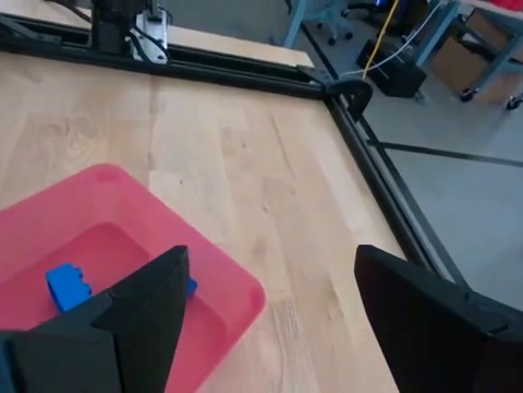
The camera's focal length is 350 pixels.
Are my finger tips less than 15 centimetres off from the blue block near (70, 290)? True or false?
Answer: False
